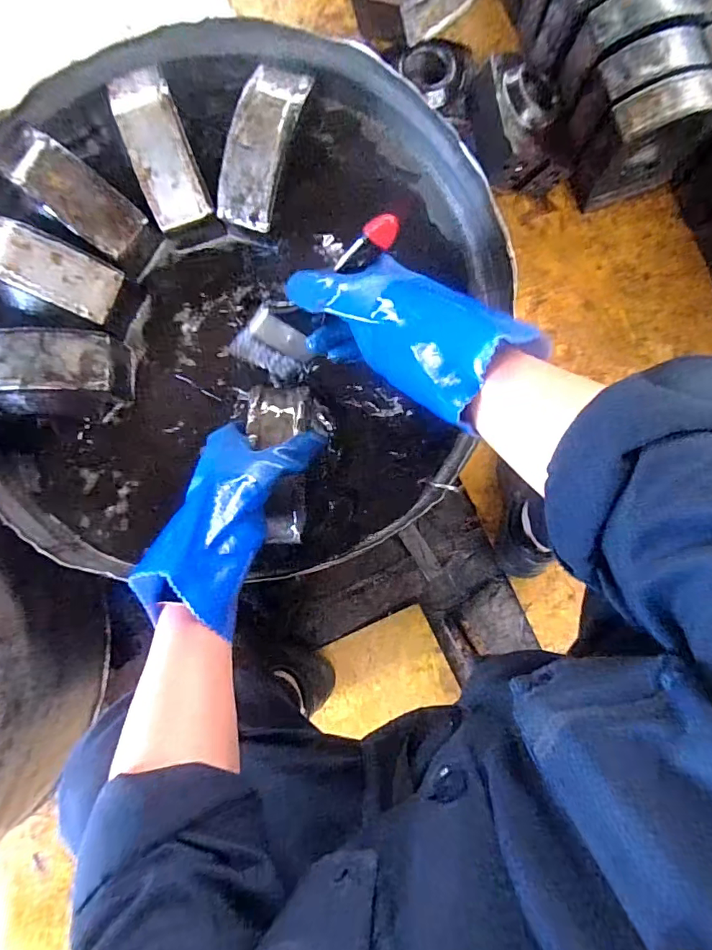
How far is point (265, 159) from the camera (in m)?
0.47
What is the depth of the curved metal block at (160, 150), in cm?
48.5
